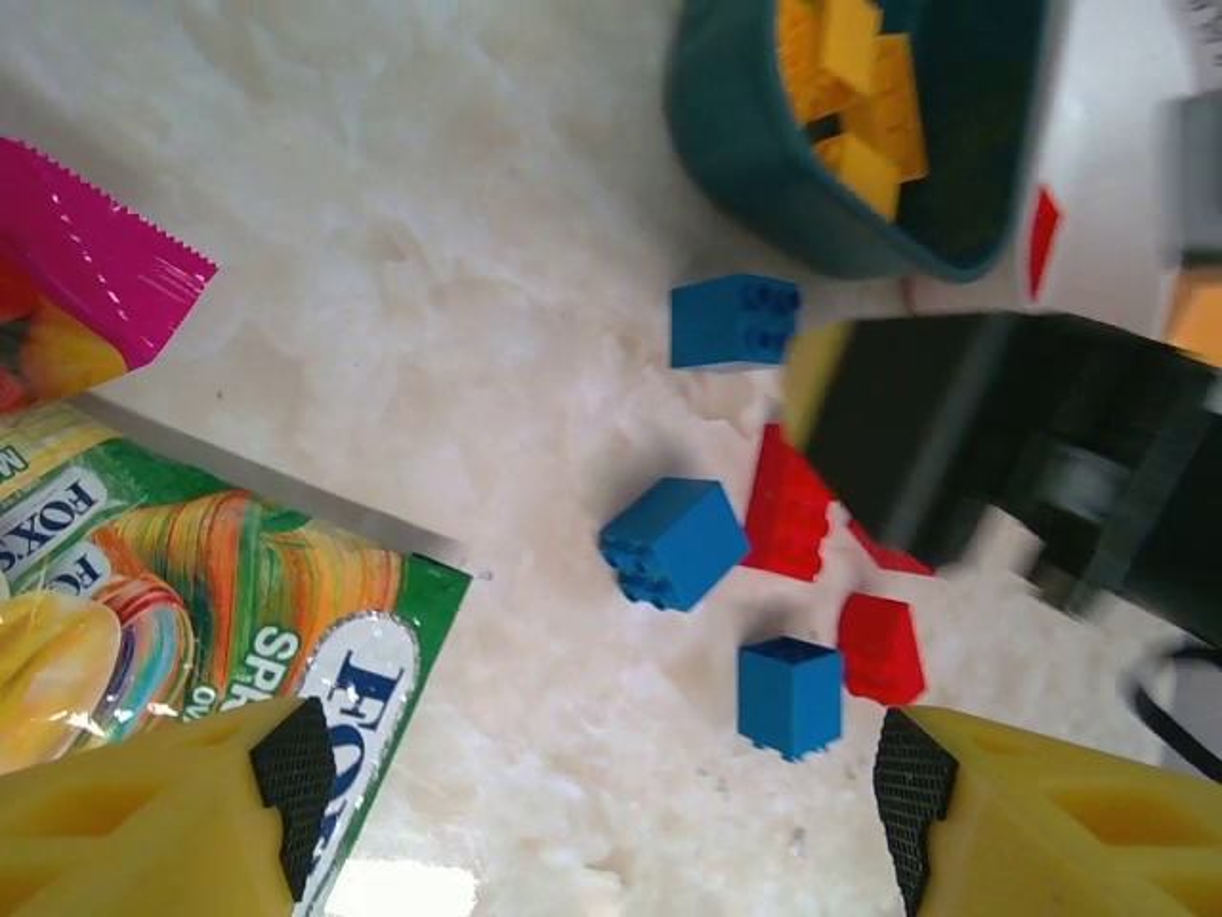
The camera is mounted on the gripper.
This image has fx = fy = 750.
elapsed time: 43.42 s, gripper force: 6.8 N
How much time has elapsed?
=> The elapsed time is 43.42 s.
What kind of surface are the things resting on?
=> They are on a pale, marble-patterned surface.
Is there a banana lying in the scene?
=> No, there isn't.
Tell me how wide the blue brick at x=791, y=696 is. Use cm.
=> approx. 4.4 cm
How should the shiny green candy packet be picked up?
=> Pinch an edge gently, without crushing it.
